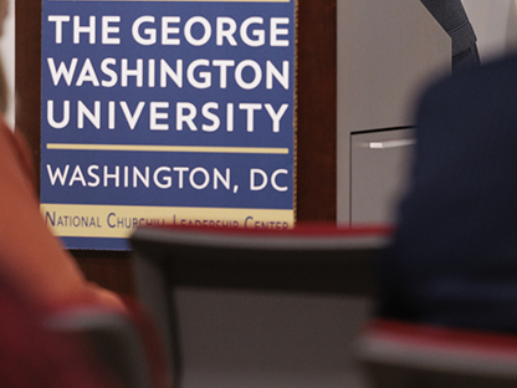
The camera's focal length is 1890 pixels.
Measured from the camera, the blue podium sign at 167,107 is 2.5 m away.
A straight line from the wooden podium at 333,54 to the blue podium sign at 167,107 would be 0.2 m long.
